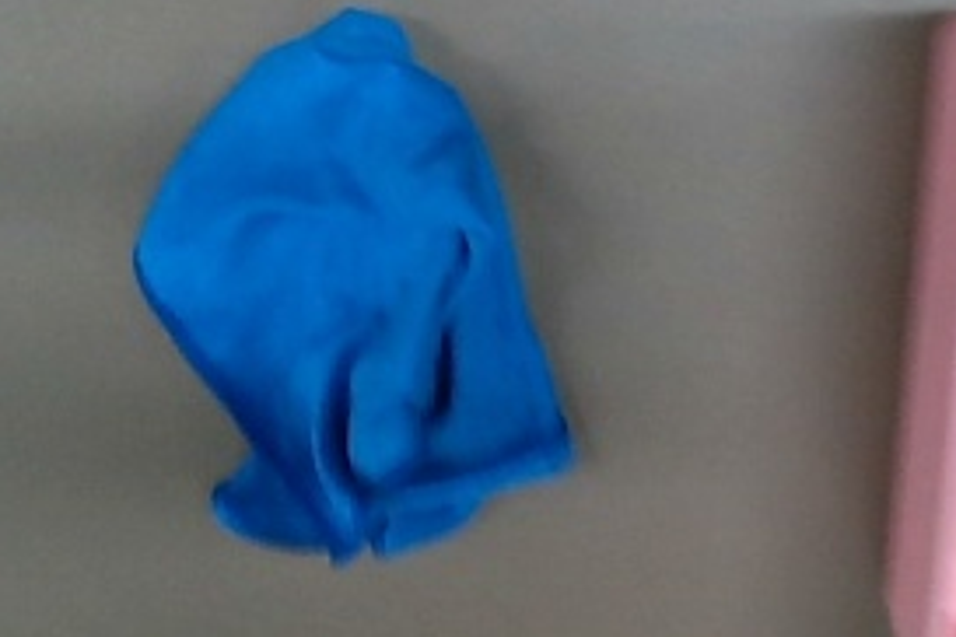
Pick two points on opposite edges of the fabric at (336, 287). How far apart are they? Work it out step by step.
Physical size ≈ 17.5 cm
Edge pixels: (261, 62), (422, 543)
Size in the image = sqrt((422 - 261)^2 + (543 - 62)^2) = 507 px
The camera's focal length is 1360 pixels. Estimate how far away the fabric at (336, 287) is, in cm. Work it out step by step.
Distance from the camera = focal length * physical size / size in the image = 1360 * 17.5 / 507 = 46.9 cm
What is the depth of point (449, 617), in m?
0.499
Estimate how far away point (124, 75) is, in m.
0.453
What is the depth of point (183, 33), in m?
0.450
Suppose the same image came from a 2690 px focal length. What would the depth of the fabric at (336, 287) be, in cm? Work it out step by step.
Distance from the camera = focal length * physical size / size in the image = 2690 * 17.5 / 507 = 92.9 cm
